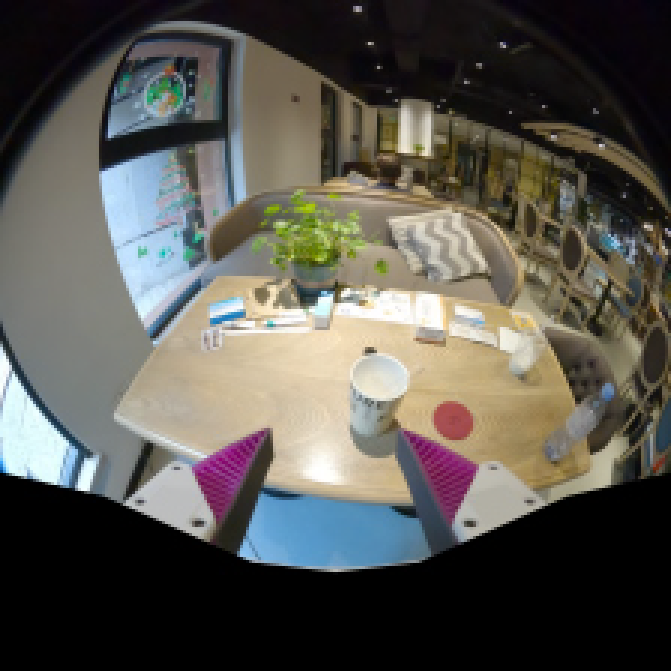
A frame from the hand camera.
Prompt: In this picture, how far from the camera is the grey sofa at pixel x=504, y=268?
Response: approximately 1.195 metres

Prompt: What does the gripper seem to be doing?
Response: It seems to be approaching the white cup, perhaps to pick it up and place it on the round red disc.

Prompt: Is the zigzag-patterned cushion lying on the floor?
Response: No, the zigzag-patterned cushion is on the sofa.

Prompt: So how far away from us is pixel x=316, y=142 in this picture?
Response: approximately 2.764 metres

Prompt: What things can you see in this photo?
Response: There is a wooden table with a cup, a red disc, a plastic bottle, a potted plant and various papers and small items, with a sofa, cushion, window, chairs and a person's head behind it.

